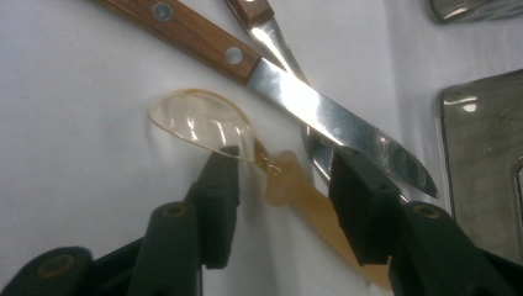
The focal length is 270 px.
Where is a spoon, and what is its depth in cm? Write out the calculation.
Position in the image: (195, 114)
Endpoints: (267, 201), (297, 160)
Size in pixels = √((297 - 267)² + (201 - 160)²) = 51 px
Real size ≈ 2.1 cm
Depth = focal length · real size / size in pixels = 270 · 2.1 / 51 = 11.1 cm
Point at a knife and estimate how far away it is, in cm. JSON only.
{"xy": [165, 17], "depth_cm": 9.1}
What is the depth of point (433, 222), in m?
0.06
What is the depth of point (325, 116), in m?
0.11
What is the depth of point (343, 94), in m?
0.12
